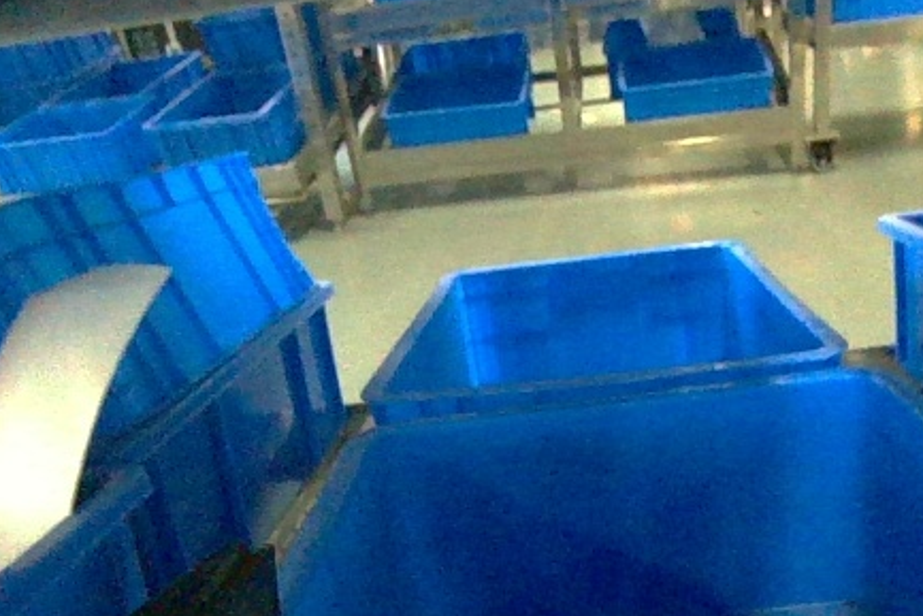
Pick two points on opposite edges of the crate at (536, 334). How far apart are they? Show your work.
True size ≈ 32.1 cm
Edges: (392, 352), (800, 303)
Size in pixels = √((800 - 392)² + (352 - 303)²) = 411 px
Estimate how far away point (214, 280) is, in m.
0.74
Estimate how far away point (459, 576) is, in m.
0.55
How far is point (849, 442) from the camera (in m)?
0.52
